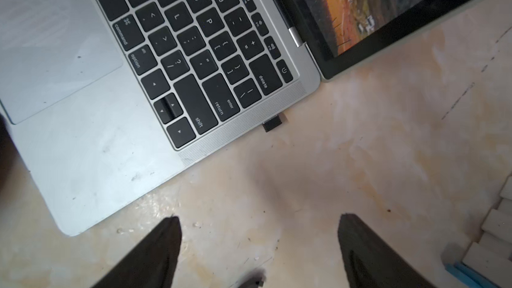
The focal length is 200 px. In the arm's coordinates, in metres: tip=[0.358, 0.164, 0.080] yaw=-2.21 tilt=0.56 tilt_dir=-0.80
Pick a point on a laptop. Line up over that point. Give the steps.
Laptop: pixel (144, 45)
Going straight down, the gripper lands at: (250, 193)
Error right in the image ~ -0.079 m
Error up in the image ~ 0.102 m
Image right, in the arm's axes = (cos(yaw), sin(yaw)) = (cos(-2.21), sin(-2.21)) = (-0.597, -0.803)
Image up, in the arm's axes = (-sin(yaw), cos(yaw)) = (0.803, -0.597)
Move = error right * image right + error up * image up = -0.079 * (-0.597, -0.803) + 0.102 * (0.803, -0.597) = (0.129, 0.003) m
Target = tip + move = (0.358, 0.164) + (0.129, 0.003) = (0.487, 0.167) m
Distance to move = sqrt(0.129**2 + 0.003**2) = 0.129 m
Lined up to begin with (within 0.02 m)? 0.129 >= 0.02, so no
